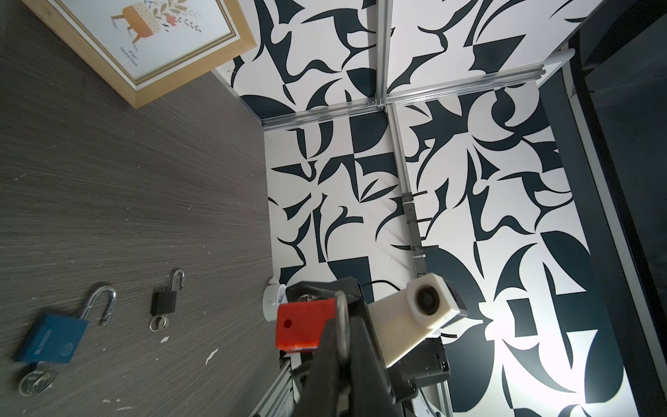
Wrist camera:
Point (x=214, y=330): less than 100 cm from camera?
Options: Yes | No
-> Yes
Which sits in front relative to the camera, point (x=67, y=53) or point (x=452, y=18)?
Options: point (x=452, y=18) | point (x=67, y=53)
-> point (x=67, y=53)
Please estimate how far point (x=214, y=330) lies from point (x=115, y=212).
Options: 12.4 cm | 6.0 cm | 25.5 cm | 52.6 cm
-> 25.5 cm
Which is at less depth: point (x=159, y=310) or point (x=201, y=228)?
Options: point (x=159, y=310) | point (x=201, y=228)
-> point (x=159, y=310)
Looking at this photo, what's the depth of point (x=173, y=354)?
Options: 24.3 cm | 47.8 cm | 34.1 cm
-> 34.1 cm
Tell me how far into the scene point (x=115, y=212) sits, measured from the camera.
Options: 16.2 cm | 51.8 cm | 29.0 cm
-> 29.0 cm
